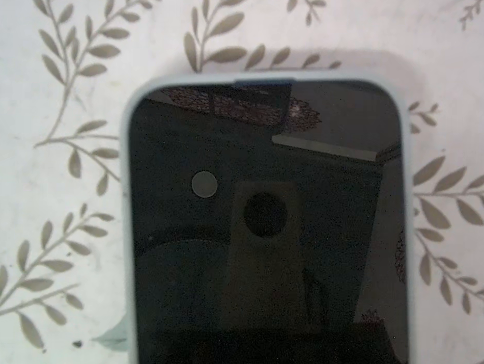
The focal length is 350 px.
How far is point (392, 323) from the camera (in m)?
0.096
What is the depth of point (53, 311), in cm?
10.2
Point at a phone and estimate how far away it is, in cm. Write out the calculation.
Pixel: (268, 227)
Opposite edges: (128, 312), (409, 303)
Span in pixels = √((409 − 128)² + (312 − 303)²) = 281 px
True span ≈ 7.7 cm
Depth = focal length × true span ÷ span in pixels = 350 × 7.7 ÷ 281 = 9.6 cm
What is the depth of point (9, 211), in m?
0.101
